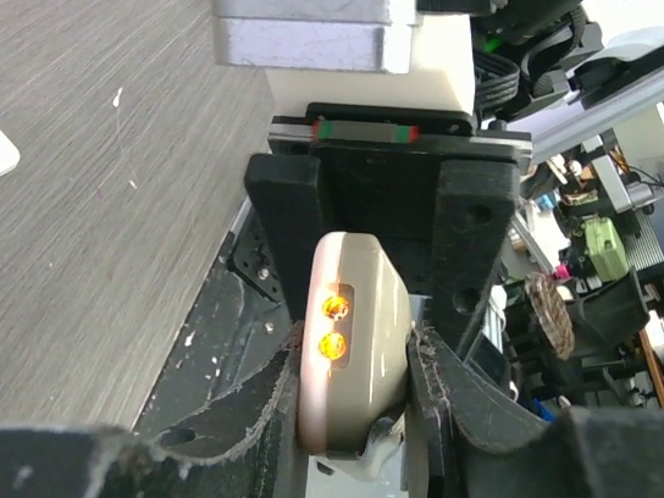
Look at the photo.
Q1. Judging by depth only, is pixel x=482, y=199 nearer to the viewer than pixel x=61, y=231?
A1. Yes

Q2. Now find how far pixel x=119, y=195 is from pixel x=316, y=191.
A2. 347 mm

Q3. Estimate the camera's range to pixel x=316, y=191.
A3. 152 mm

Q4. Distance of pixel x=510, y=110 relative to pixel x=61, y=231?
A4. 323 mm

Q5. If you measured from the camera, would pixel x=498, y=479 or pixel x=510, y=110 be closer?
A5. Pixel x=498, y=479

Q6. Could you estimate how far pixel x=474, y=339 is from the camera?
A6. 177 mm

